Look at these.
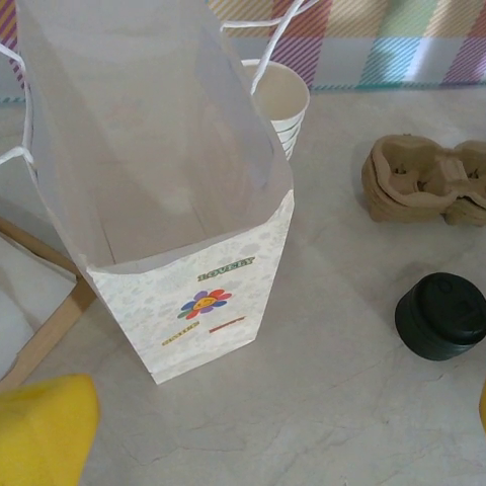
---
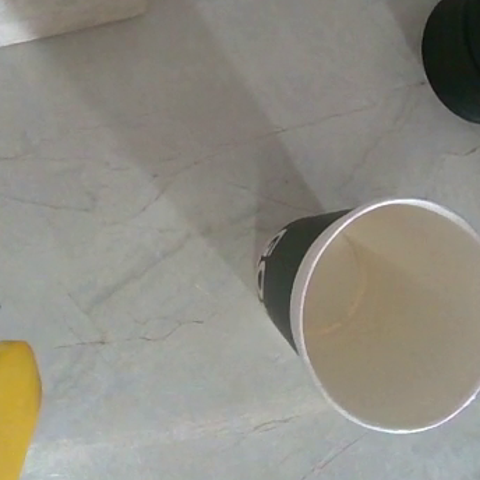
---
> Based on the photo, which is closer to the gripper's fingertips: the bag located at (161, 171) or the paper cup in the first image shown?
The paper cup
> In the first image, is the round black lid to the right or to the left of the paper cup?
Right
